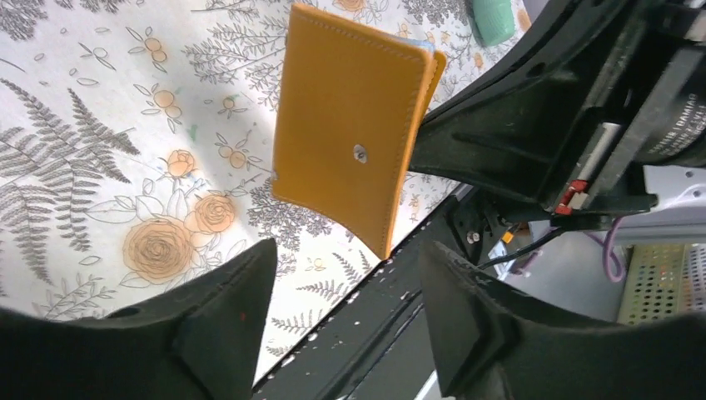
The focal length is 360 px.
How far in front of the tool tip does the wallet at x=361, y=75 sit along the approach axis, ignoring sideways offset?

Looks like 5.5 centimeters.

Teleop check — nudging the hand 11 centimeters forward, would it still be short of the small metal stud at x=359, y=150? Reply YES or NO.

NO

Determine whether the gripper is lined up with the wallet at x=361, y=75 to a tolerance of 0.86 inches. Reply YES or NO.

NO

